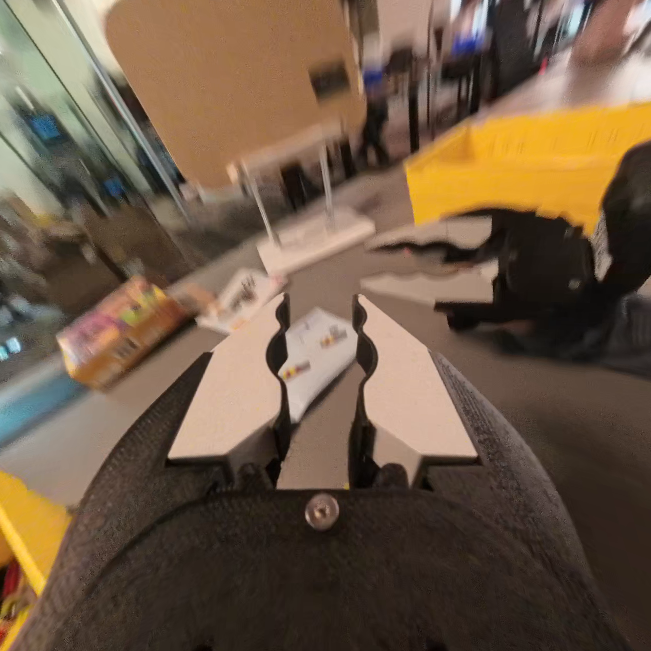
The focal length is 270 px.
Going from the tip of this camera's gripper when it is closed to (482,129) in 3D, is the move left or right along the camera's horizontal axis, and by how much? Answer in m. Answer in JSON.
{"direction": "right", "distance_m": 0.279}

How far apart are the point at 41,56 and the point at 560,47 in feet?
20.74

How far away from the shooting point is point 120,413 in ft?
1.13

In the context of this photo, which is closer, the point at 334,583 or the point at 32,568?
the point at 334,583

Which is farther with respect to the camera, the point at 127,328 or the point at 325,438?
the point at 127,328

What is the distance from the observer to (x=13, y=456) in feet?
1.11

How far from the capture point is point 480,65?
265.7cm

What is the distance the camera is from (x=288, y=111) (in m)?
0.43

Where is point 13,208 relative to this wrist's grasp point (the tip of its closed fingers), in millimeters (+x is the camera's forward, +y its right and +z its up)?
(2549, -3086, 1140)

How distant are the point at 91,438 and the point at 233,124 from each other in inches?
18.26

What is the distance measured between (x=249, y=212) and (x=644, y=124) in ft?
11.23

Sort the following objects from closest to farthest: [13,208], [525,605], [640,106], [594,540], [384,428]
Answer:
[525,605] → [384,428] → [594,540] → [640,106] → [13,208]

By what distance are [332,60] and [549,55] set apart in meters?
4.05

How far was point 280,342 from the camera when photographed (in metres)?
0.10

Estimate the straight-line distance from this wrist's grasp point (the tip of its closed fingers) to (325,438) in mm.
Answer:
156

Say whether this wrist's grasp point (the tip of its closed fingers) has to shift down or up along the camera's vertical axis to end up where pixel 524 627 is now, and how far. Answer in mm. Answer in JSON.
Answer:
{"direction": "down", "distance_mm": 57}

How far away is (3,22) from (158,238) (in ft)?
12.50

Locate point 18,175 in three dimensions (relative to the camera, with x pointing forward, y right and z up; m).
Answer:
(4.609, -5.175, 2.537)

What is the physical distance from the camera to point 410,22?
4.58 m

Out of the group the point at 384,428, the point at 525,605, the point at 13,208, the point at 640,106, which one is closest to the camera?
the point at 525,605

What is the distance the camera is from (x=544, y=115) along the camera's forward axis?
0.42 m

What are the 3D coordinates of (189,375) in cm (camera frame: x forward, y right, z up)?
(8.4, -4.2, -1.5)

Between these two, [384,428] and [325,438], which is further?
[325,438]

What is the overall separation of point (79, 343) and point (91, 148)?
6409mm

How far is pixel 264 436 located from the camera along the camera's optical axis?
6.8cm

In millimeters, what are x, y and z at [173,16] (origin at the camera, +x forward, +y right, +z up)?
(350, -195, 395)

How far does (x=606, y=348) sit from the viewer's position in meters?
0.22
